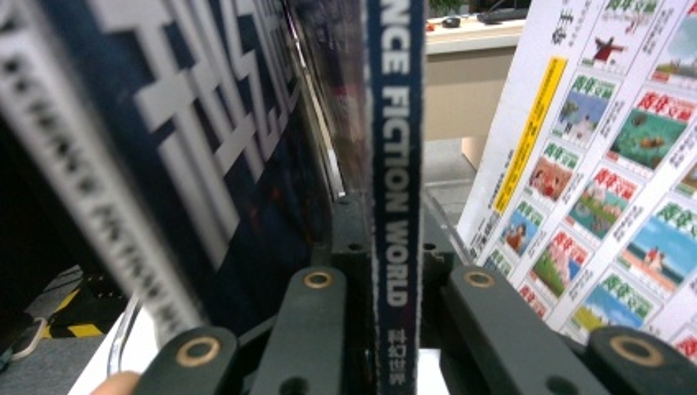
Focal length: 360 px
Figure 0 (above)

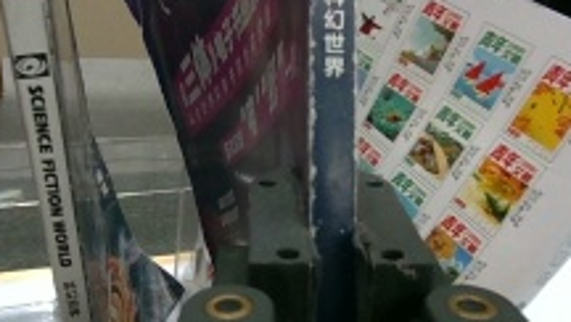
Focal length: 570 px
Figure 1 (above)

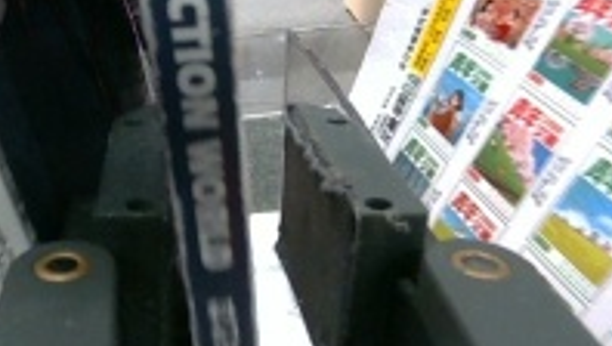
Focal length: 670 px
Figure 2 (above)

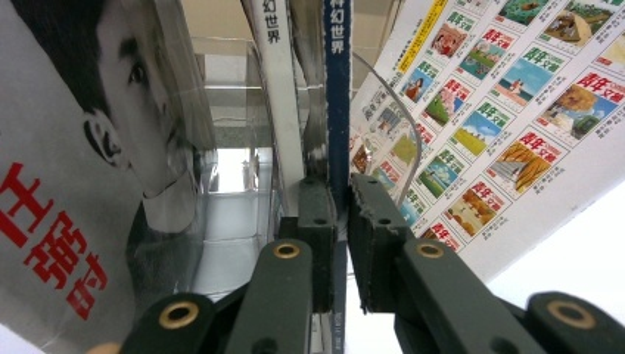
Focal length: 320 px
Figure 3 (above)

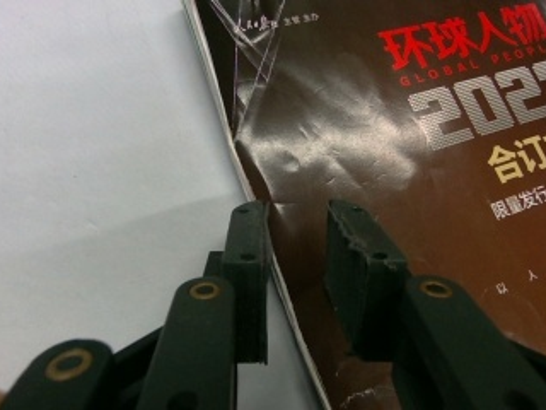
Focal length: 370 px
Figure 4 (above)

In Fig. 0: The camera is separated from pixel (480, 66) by 1.3 m.
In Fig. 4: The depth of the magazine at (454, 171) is 0.1 m.
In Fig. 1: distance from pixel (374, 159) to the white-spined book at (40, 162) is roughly 0.2 m
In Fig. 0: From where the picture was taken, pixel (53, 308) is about 1.3 m away.
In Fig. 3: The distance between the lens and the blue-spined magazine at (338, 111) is 0.1 m.
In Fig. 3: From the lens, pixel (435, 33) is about 0.2 m away.
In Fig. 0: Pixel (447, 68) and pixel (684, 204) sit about 1.3 m from each other.
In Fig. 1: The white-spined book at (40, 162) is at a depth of 0.1 m.
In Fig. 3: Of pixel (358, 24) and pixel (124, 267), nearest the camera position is pixel (124, 267).
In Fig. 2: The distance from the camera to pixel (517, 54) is 0.2 m.
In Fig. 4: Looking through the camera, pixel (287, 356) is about 0.1 m away.
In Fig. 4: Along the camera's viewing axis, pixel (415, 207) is 0.1 m out.
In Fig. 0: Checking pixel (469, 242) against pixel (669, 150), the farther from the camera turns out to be pixel (469, 242).
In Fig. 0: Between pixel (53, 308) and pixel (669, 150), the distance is 1.7 m.
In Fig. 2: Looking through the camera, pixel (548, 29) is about 0.2 m away.
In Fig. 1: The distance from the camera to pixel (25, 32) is 0.1 m.
